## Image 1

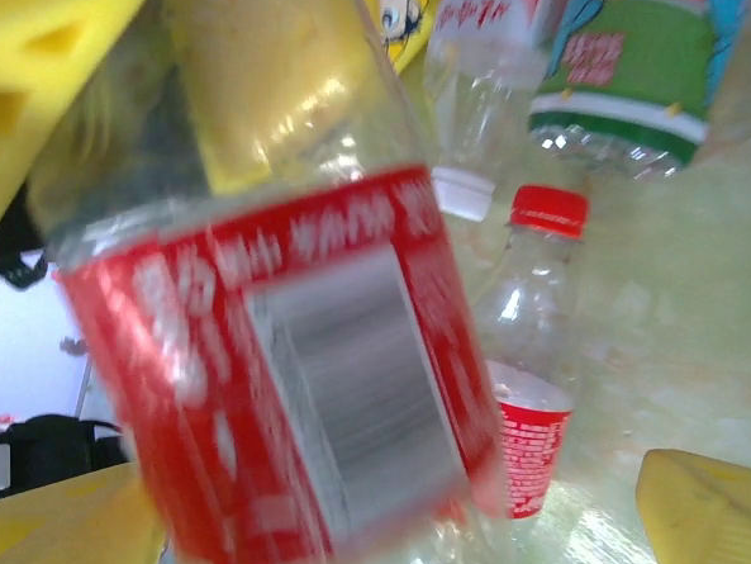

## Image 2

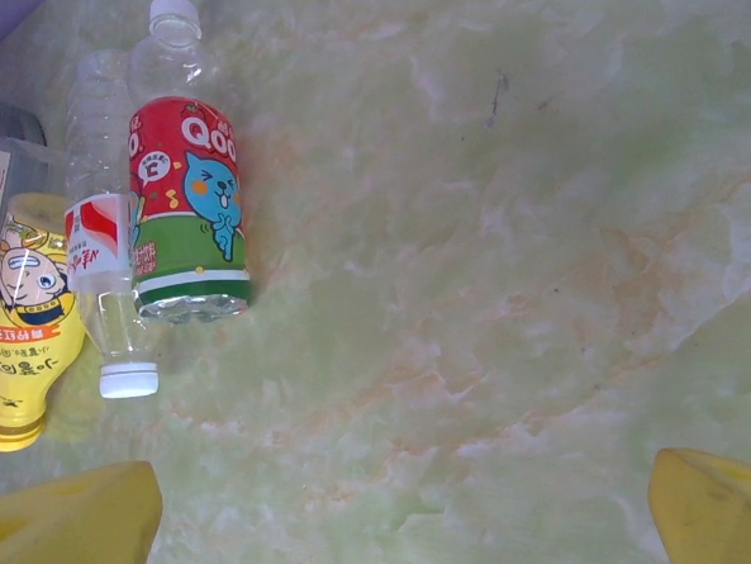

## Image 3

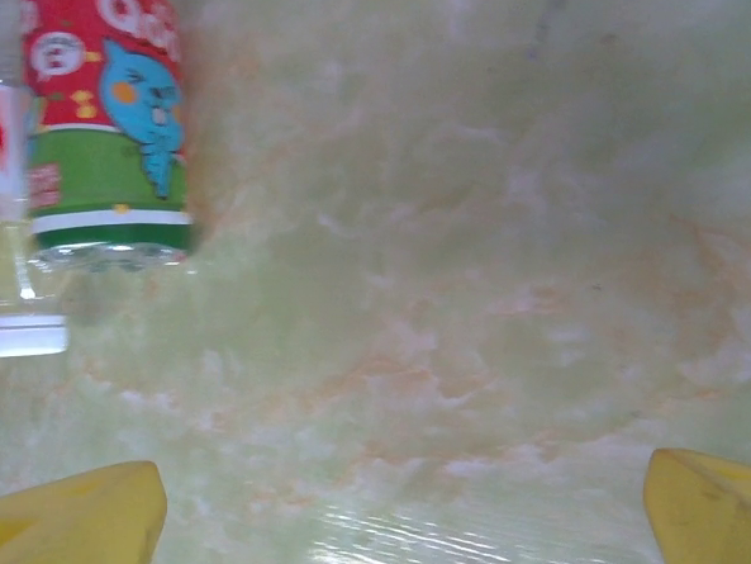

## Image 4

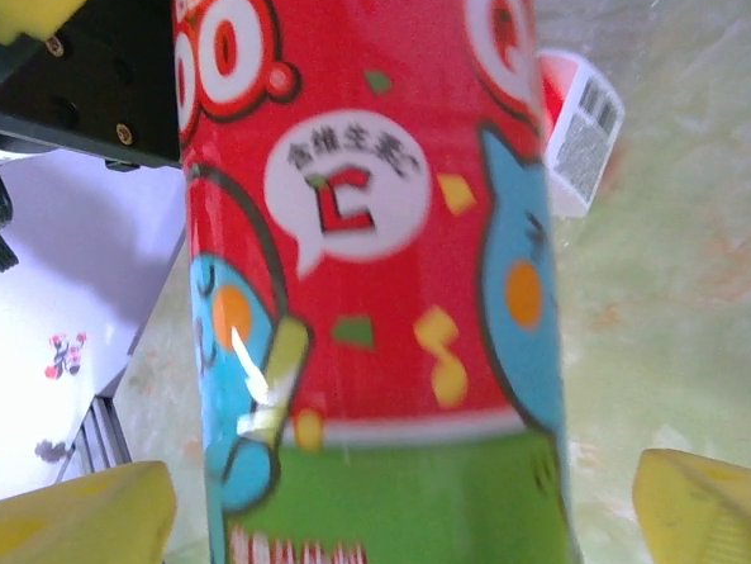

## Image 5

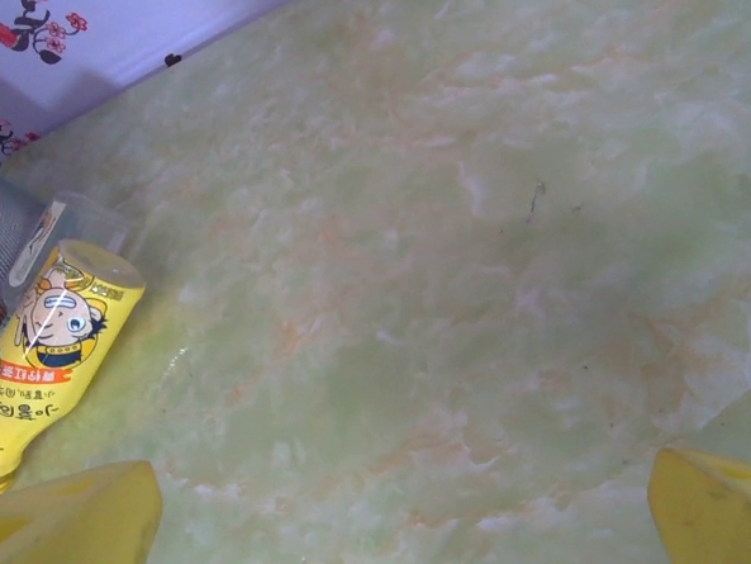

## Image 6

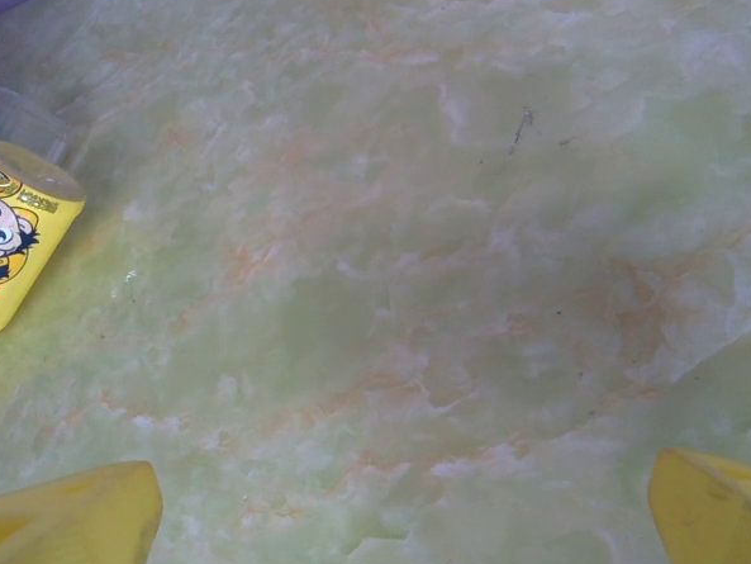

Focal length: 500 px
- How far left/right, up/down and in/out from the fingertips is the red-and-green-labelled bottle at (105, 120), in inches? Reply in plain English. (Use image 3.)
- The end effector reaches the red-and-green-labelled bottle at (105, 120) with its fingertips after moving 4.5 inches to the left, 2.0 inches up and 5.2 inches forward.
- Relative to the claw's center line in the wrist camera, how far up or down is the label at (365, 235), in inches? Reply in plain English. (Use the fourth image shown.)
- To bring the jaws onto the label at (365, 235) vertically in the wrist view, the gripper should travel 2.0 inches up.
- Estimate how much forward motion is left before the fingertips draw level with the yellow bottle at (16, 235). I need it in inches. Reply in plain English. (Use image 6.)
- The axial distance from the jaws to the yellow bottle at (16, 235) is 8.7 inches.
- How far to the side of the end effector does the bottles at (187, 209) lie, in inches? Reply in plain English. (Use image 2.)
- Relative to the jaws, the side-to-side position of the bottles at (187, 209) is 4.4 inches to the left.
